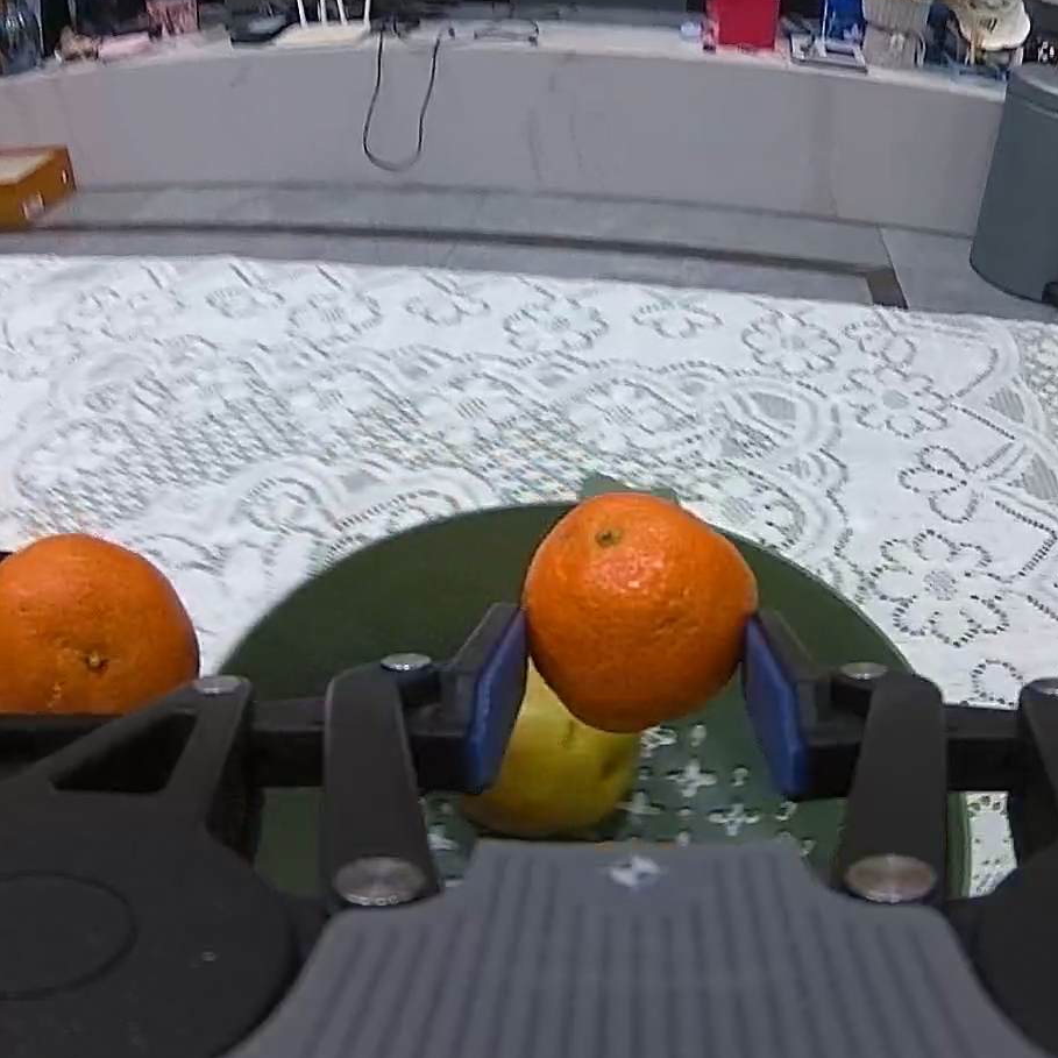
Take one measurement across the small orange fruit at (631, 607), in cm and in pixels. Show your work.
True span ≈ 3.9 cm
Edge pixels: (553, 529), (716, 692)
Span in pixels = √((716 − 553)² + (692 − 529)²) = 231 px
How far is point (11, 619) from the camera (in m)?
0.122
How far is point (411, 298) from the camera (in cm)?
53.9
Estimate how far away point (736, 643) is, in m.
0.138
